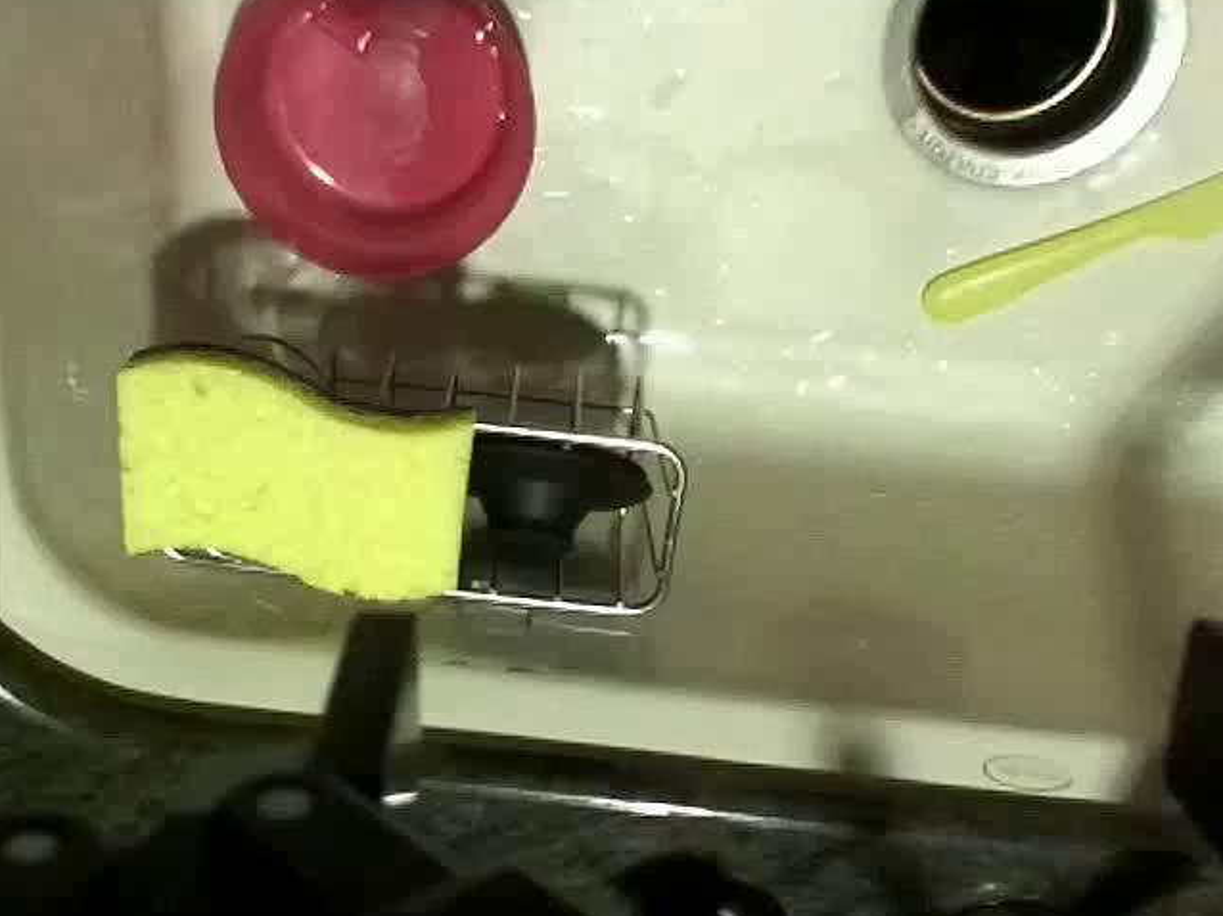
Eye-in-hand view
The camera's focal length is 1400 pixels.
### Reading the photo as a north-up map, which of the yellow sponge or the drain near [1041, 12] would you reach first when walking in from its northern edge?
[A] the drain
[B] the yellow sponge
A

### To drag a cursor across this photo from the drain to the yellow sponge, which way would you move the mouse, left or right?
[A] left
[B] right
A

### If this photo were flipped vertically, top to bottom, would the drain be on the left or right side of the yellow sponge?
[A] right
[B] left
A

